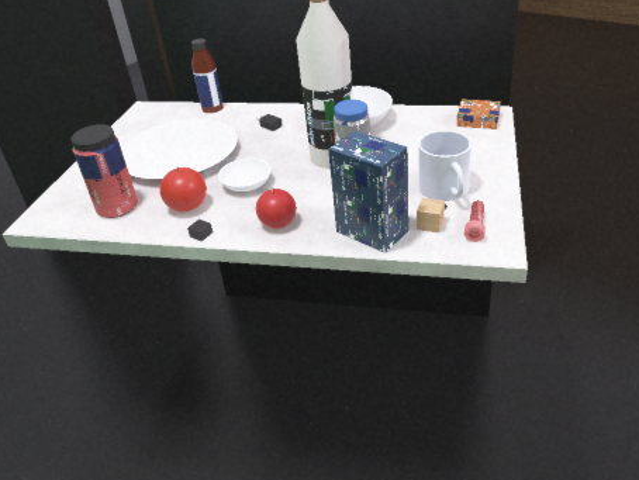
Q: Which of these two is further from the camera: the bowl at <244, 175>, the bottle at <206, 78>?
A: The bottle is the farther one.
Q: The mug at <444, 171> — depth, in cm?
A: Approximately 95.9 cm.
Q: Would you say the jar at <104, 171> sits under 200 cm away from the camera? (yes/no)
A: yes
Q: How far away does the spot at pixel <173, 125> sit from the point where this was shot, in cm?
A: The spot at pixel <173, 125> sits about 126.5 cm away.
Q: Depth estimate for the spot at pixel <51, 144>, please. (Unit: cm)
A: I'd estimate 218.0 cm.
